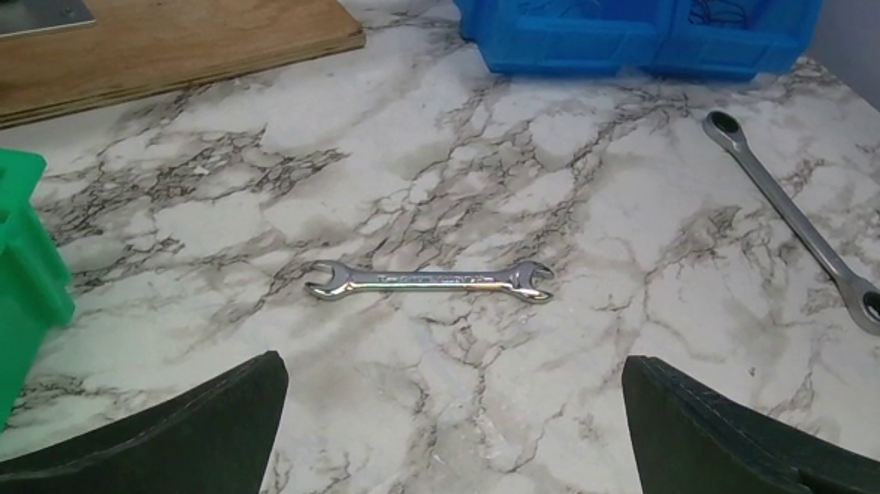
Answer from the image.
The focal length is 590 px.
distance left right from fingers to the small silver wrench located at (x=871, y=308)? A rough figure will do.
Should be 30 cm to the right.
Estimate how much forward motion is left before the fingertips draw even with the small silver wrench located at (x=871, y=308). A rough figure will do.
Roughly 20 cm ahead of the tips.
